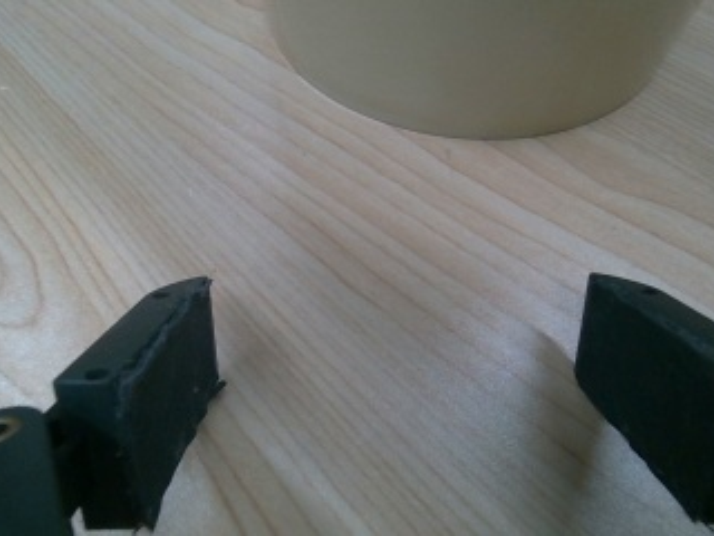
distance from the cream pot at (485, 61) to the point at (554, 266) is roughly 5.1 cm
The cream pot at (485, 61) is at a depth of 11.4 cm.
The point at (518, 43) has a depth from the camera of 10.9 cm.
